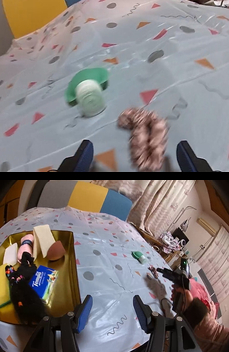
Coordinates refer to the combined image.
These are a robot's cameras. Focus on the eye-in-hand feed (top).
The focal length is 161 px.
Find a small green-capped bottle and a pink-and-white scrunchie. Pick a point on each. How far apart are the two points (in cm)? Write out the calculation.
Small green-capped bottle: at (89, 94), depth ≈ 19.7 cm
Pink-and-white scrunchie: at (147, 139), depth ≈ 15.0 cm
Offset across the image ≈ 8.3 cm
Depth offset = 19.7 − 15.0 = 4.7 cm
Total distance = √(offset across the image² + depth offset²) = √(8.3² + 4.7²) = 9.5 cm
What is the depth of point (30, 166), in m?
0.17
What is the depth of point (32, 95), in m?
0.28
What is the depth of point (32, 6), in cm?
65.4
